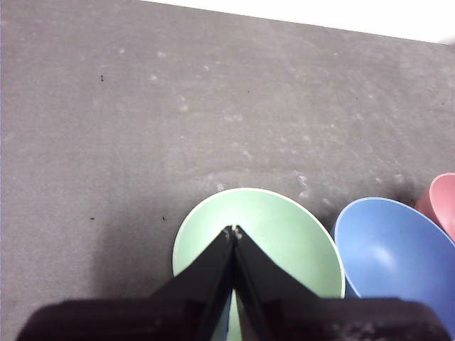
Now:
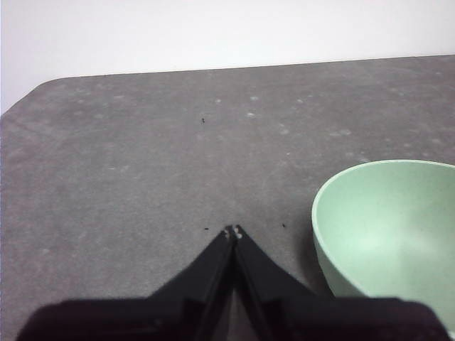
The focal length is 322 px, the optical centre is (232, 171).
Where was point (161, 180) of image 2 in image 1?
[50, 157]
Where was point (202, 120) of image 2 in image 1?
[101, 78]
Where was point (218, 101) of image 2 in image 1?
[122, 51]
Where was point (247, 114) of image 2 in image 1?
[151, 77]
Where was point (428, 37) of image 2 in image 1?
[338, 10]
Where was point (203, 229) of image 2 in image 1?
[89, 219]
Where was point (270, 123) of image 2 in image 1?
[172, 94]
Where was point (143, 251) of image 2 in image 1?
[29, 240]
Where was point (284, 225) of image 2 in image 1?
[163, 218]
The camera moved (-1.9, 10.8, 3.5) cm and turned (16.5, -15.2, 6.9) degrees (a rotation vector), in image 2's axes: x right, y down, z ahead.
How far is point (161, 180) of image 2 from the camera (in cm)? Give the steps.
In image 1: (50, 157)
Lens distortion: small
Without the rotation = (50, 157) rotated by (-16.5, 15.2, -6.9) degrees = (151, 264)
Disparity in y = 264 - 180 = 84 px
Pixels from centre = 264 - 171 = 93 px
Depth = (focal length * move down - pixels from centre * move ahead) / disparity = (322 * 10.8 - 93 * 3.5) / 84 = (3477.6 - 325.5) / 84 = 3152.1 / 84 = 37.5 cm
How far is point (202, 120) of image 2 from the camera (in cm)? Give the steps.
In image 1: (101, 78)
Lens distortion: small
Without the rotation = (101, 78) rotated by (-16.5, 15.2, -6.9) degrees = (192, 186)
Disparity in y = 186 - 120 = 66 px
Pixels from centre = 186 - 171 = 15 px
Depth = (focal length * move down - pixels from centre * move ahead) / disparity = (322 * 10.8 - 15 * 3.5) / 66 = (3477.6 - 52.5) / 66 = 3425.1 / 66 = 51.9 cm
